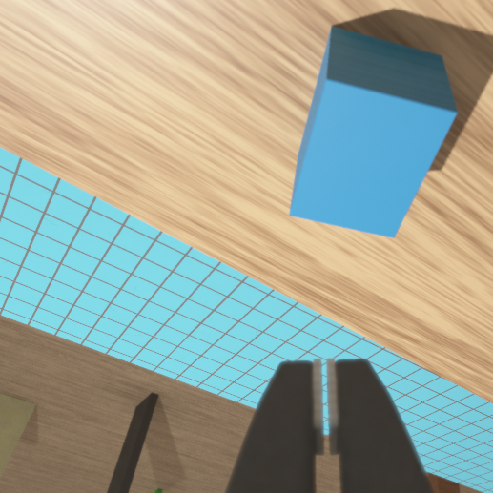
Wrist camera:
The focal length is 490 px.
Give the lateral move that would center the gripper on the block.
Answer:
right by 1.8 cm
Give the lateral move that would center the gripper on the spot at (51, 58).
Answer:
left by 10.9 cm
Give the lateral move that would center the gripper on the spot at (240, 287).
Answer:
left by 4.7 cm
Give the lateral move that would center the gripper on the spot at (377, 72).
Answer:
right by 2.0 cm
